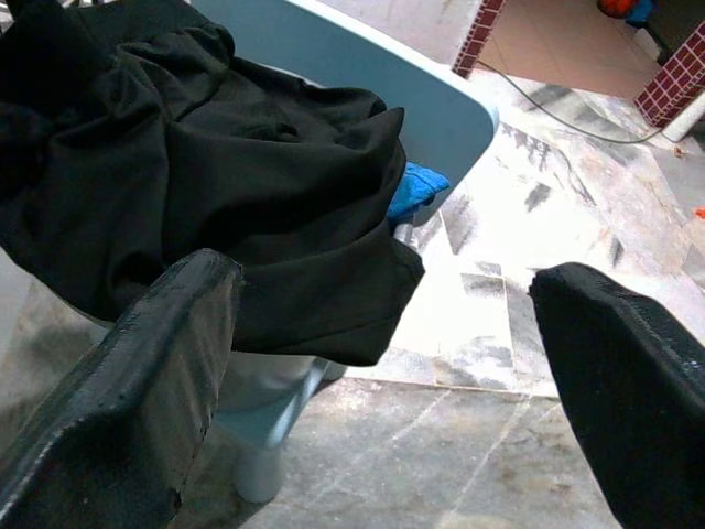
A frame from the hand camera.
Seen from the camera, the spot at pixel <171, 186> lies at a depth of 28.8 cm.
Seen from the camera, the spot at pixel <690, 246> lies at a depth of 127.4 cm.
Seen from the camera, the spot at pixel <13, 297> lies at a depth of 81.8 cm.
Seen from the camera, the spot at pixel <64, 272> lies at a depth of 26.4 cm.
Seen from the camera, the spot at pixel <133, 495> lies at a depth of 6.0 cm.
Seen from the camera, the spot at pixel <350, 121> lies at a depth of 41.8 cm.
